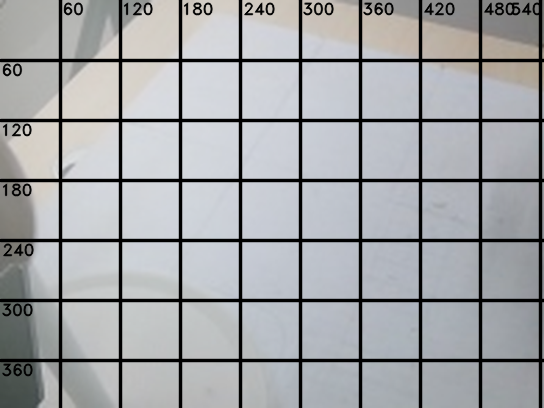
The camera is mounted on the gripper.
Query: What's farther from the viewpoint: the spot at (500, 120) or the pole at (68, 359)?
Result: The spot at (500, 120)
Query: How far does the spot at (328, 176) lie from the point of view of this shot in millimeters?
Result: 507 millimetres
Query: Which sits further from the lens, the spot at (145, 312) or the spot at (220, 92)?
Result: The spot at (220, 92)
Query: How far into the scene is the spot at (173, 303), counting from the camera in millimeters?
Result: 407 millimetres
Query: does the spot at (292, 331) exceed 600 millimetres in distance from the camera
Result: No
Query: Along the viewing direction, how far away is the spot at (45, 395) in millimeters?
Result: 360 millimetres
